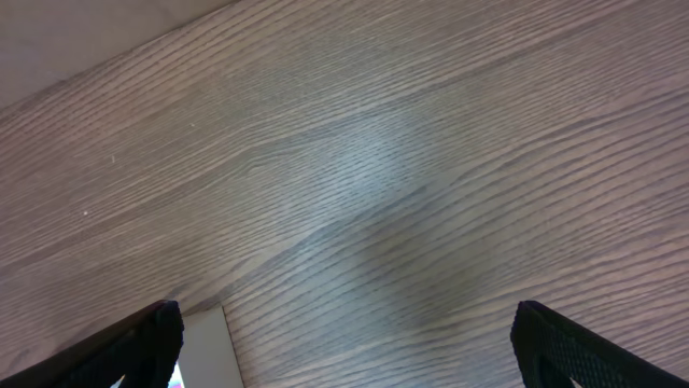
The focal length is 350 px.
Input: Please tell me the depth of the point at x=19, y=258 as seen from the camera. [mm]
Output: Its depth is about 374 millimetres.
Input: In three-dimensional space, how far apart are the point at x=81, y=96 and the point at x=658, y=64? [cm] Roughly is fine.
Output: Looks like 58 centimetres.
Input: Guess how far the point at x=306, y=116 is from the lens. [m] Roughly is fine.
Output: 0.35 metres.
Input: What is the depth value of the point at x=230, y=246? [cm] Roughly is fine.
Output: Maybe 35 centimetres.
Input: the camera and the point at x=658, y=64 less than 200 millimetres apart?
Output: No
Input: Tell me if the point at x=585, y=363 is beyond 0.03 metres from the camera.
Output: Yes
